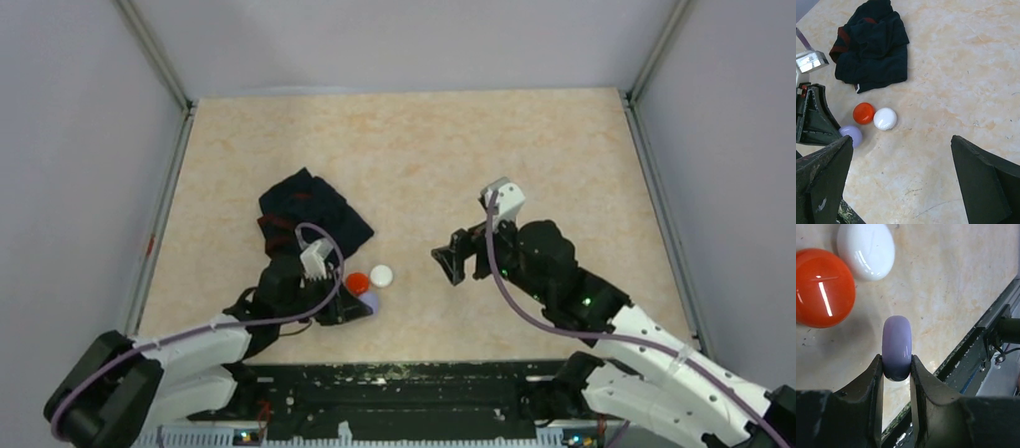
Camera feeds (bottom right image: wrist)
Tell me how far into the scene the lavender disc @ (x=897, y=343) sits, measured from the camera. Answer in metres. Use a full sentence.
Looking through the camera, the lavender disc @ (x=897, y=343) is about 0.116 metres away.
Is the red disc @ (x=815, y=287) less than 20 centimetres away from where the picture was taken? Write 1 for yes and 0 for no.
1
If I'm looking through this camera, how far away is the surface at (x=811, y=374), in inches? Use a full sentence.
The surface at (x=811, y=374) appears at a camera distance of 5.0 inches.
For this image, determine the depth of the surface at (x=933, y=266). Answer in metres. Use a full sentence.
The estimated depth of the surface at (x=933, y=266) from the camera is 0.231 metres.
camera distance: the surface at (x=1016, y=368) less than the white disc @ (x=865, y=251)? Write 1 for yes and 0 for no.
0
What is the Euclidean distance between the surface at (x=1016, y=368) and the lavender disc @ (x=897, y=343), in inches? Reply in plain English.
Straight-line distance, the surface at (x=1016, y=368) to the lavender disc @ (x=897, y=343): 31.1 inches.
